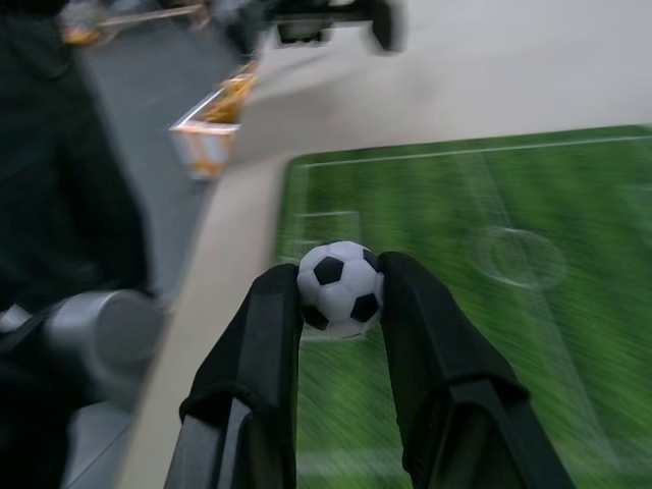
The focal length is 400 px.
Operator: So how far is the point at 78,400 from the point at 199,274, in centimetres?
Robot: 21.8
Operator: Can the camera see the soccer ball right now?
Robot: Yep
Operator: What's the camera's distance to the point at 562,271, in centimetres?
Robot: 17.5
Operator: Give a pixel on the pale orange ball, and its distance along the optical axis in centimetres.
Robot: No pale orange ball visible
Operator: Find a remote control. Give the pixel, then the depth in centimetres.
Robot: Not in the image
